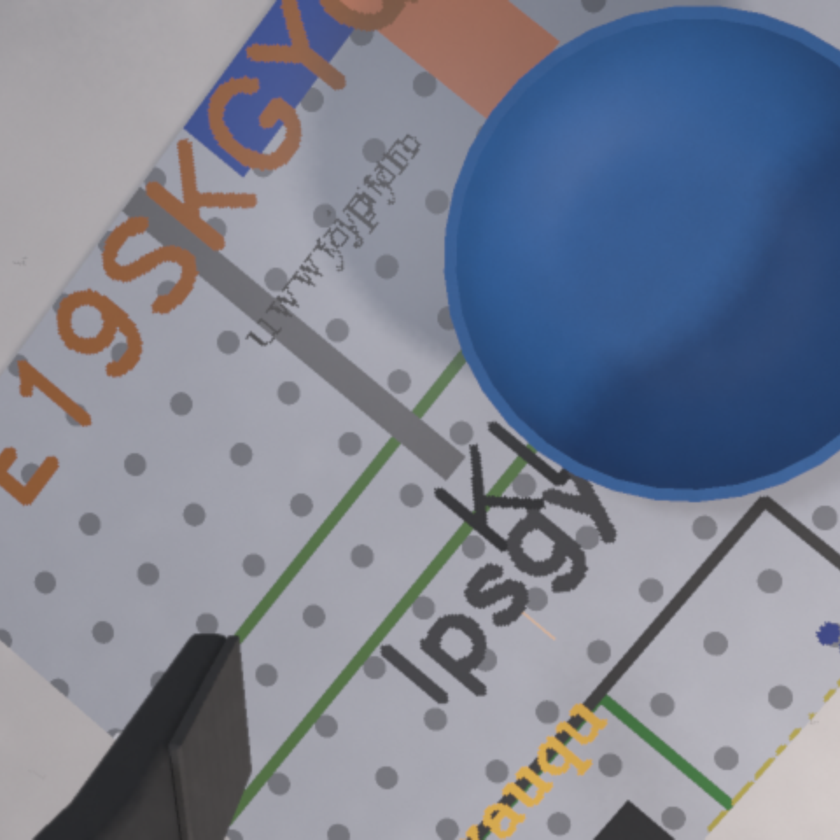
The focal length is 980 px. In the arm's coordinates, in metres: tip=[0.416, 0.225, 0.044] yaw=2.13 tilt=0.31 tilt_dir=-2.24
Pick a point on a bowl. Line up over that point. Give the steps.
Bowl: at (692, 254)
Spot straight below the gripper: (622, 531)
Offset right in the picture ≈ 0.017 m
Offset up in the picture ≈ 0.076 m
Picture right, in the arm's axes = (cos(yaw), sin(yaw)) = (cos(2.13), sin(2.13)) = (-0.531, 0.848)
Picture up, in the arm's axes = (-sin(yaw), cos(yaw)) = (-0.848, -0.531)
Move = offset right × picture right + offset up × picture up = 0.017 × (-0.531, 0.848) + 0.076 × (-0.848, -0.531) = (-0.073, -0.026) m
Target = tip + move = (0.416, 0.225) + (-0.073, -0.026) = (0.343, 0.199) m
Distance to move = √((-0.073)² + (-0.026)²) = 0.077 m
Lined up already (within 0.02 m)? 0.077 ≥ 0.02, so no
